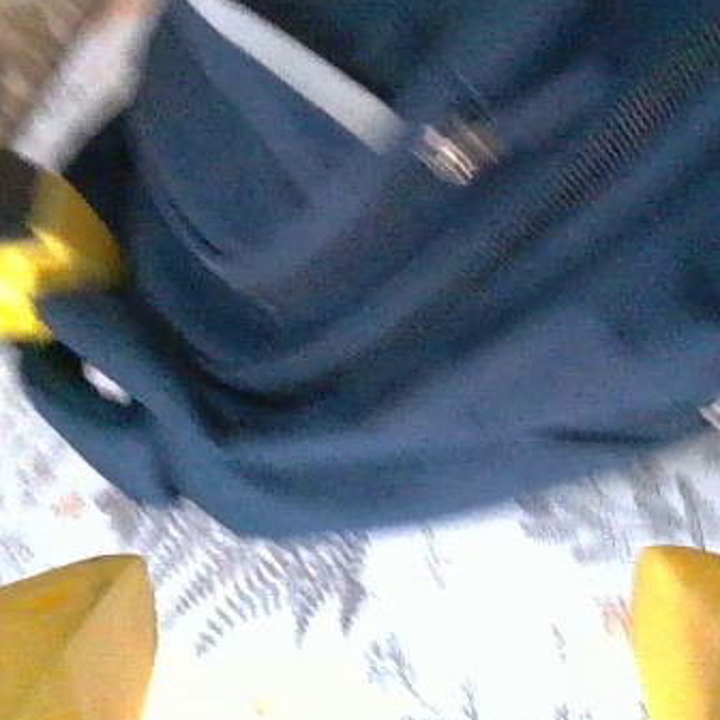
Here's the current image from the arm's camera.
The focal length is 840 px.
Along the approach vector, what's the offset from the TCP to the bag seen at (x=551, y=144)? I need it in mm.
Looks like 117 mm.
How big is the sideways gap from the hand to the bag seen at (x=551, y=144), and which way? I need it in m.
0.038 m right, approximately.
